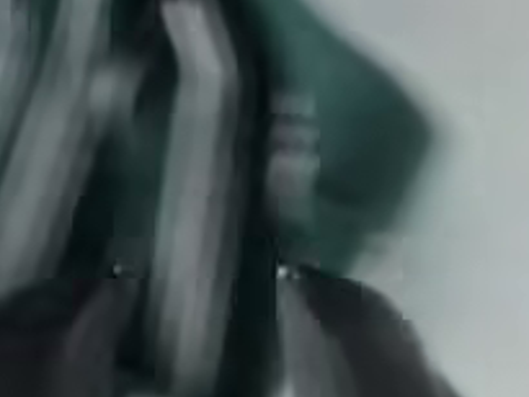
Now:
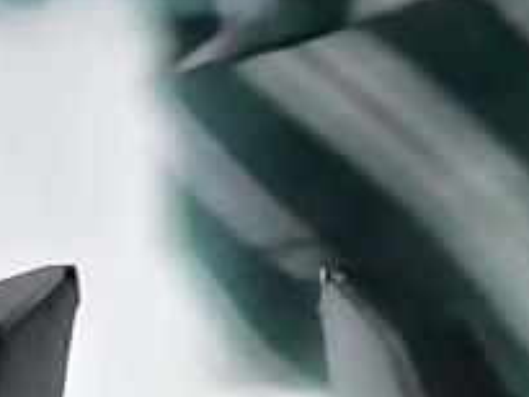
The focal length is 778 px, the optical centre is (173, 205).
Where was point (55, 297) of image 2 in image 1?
on the gripper
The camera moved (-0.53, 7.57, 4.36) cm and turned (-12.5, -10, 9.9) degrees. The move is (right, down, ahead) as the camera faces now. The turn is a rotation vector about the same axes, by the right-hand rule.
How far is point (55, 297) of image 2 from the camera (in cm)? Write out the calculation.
Match in image 1: it moves with the camera, so can't triangulate
Depth ≈ 8.5 cm
